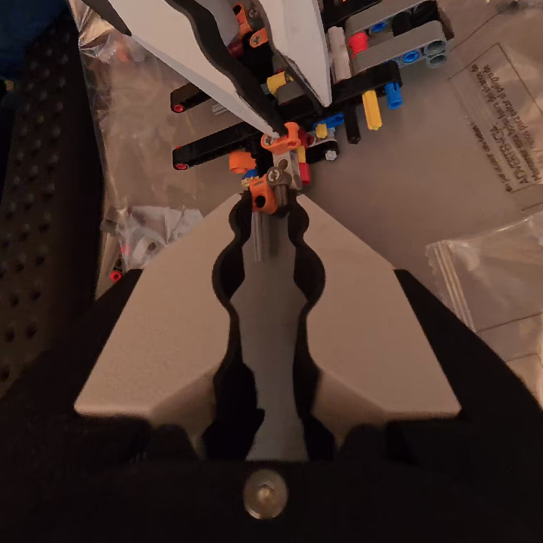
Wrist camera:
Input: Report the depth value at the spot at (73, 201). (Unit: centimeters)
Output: 23.4 cm
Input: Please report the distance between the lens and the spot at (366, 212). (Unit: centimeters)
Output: 15.4 cm
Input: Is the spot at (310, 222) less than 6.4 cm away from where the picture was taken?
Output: no
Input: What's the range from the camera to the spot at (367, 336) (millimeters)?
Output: 79 mm
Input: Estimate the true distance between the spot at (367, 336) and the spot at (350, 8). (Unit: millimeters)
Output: 127 mm
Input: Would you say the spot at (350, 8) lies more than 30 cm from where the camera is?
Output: no
